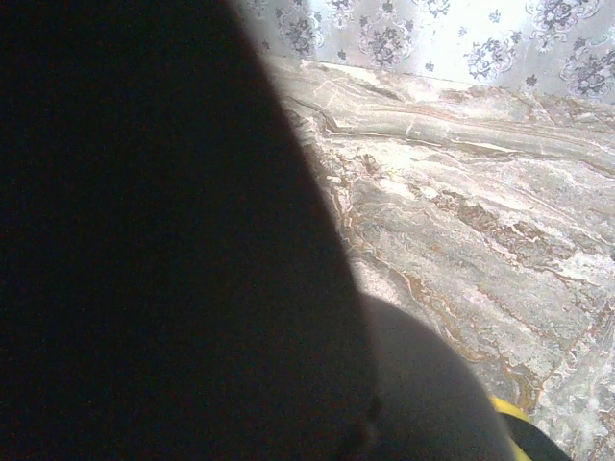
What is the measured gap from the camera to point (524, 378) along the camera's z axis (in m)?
0.26

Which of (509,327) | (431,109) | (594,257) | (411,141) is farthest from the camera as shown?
(431,109)

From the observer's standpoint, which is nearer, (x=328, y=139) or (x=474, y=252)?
(x=474, y=252)

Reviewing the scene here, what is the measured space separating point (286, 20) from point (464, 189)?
0.33 meters

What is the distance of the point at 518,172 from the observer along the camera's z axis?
0.37 meters

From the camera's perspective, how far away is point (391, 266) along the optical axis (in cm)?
31.8

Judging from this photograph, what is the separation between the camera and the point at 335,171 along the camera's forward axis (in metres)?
0.39

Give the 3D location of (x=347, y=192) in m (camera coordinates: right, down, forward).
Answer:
(0.038, -0.038, 0.372)

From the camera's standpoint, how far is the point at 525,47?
1.331 ft

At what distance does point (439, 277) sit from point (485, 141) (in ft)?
0.59

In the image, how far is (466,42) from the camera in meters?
0.43

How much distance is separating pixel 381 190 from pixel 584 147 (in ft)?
0.70

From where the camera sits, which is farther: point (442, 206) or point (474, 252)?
point (442, 206)

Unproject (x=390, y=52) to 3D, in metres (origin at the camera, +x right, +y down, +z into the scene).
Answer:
(0.103, -0.226, 0.471)

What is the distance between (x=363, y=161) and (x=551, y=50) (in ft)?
0.77

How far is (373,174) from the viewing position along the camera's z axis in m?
0.38

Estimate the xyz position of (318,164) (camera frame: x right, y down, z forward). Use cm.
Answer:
(1.0, -7.0, 39.9)

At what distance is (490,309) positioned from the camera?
0.29 m

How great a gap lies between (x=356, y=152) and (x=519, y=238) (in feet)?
0.59

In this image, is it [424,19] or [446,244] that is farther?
[424,19]

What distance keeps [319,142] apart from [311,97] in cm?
8.8

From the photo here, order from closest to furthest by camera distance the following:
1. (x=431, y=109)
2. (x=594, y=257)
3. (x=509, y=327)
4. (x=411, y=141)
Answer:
(x=509, y=327) < (x=594, y=257) < (x=411, y=141) < (x=431, y=109)

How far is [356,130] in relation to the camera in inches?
16.80
